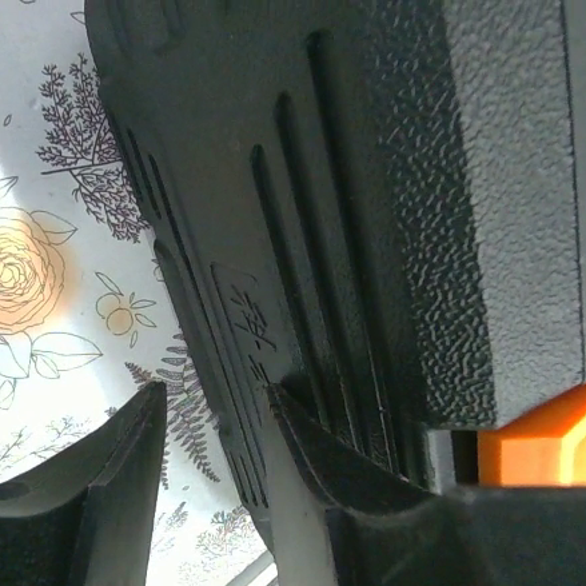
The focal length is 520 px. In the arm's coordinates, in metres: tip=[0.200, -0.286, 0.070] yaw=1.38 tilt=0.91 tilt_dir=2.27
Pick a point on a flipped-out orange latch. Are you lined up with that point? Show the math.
Flipped-out orange latch: at (558, 443)
Spot straight below the gripper: (113, 349)
Offset right in the picture: about 0.009 m
Offset up in the picture: about 0.013 m (measured in the arm's xy plane; from this camera angle, the point appears below the landing spot)
Picture right, in the arm's axes = (cos(yaw), sin(yaw)) = (cos(1.38), sin(1.38)) = (0.190, 0.982)
Picture up, in the arm's axes = (-sin(yaw), cos(yaw)) = (-0.982, 0.190)
Move = offset right * picture right + offset up * picture up = 0.009 * (0.190, 0.982) + 0.013 * (-0.982, 0.190) = (-0.011, 0.011) m
Goal = tip + move = (0.200, -0.286) + (-0.011, 0.011) = (0.189, -0.275) m
Length of the move = sqrt((-0.011)^2 + 0.011^2) = 0.016 m
Lined up (within 0.02 m)? 0.016 < 0.02, so yes
